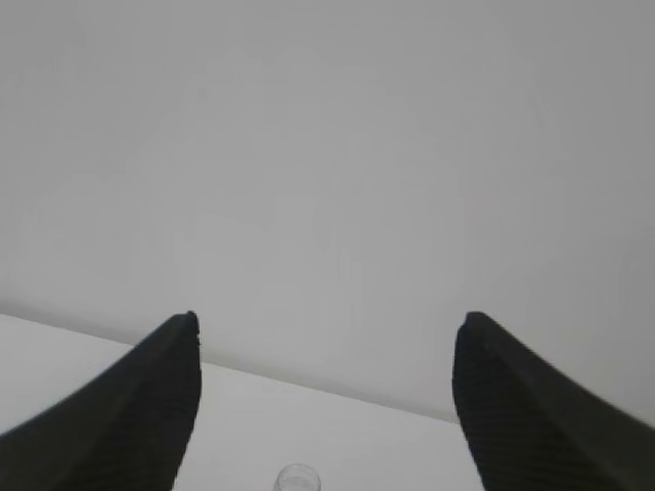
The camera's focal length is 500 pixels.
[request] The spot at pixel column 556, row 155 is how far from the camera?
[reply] About 48 centimeters.
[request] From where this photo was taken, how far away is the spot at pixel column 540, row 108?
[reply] About 47 centimeters.
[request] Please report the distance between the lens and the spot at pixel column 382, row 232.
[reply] About 55 centimeters.
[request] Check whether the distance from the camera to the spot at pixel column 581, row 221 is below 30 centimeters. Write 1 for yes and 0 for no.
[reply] 0
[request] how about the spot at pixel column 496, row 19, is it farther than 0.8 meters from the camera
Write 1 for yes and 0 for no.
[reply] 0
